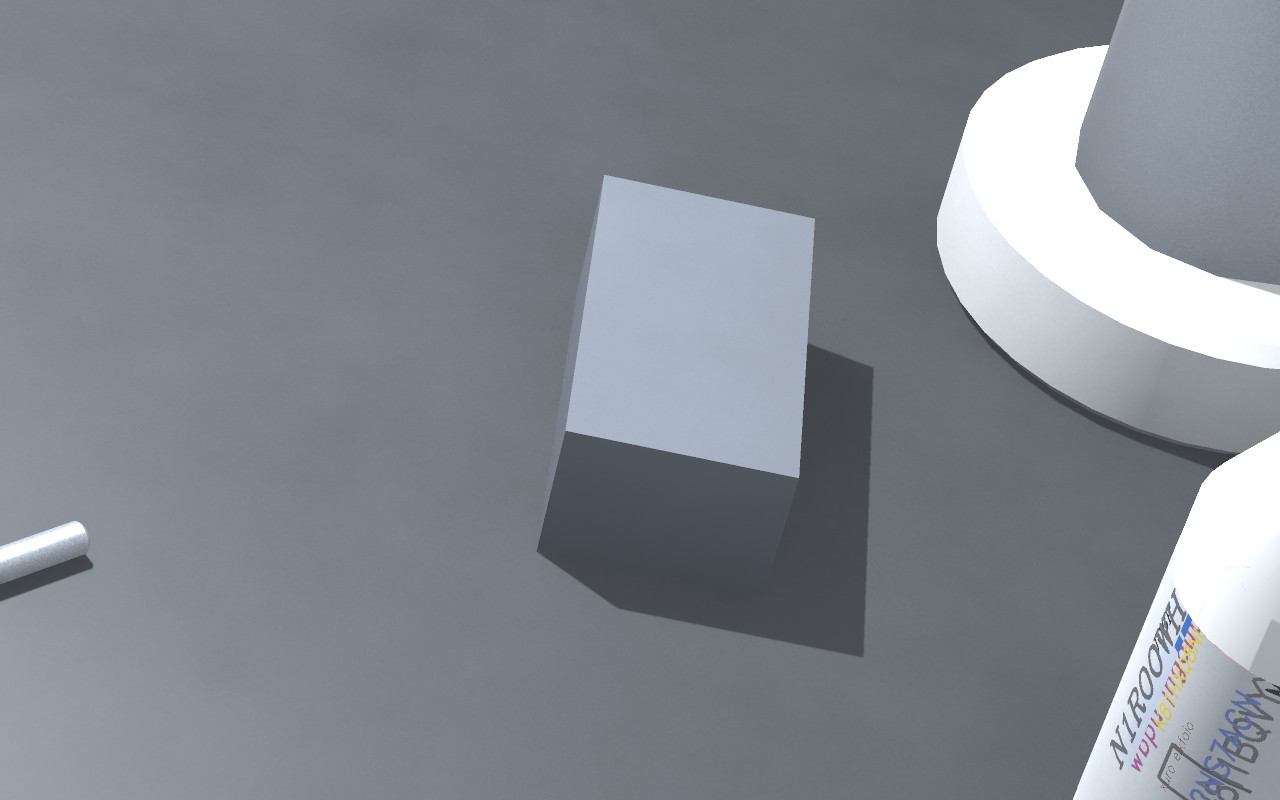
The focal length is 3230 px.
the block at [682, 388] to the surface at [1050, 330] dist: 119 millimetres
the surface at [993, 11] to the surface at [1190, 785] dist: 360 millimetres
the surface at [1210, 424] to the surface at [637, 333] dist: 153 millimetres
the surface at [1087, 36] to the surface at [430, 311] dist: 254 millimetres
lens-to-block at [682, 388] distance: 718 millimetres
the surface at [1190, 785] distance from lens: 631 millimetres
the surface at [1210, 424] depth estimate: 787 millimetres
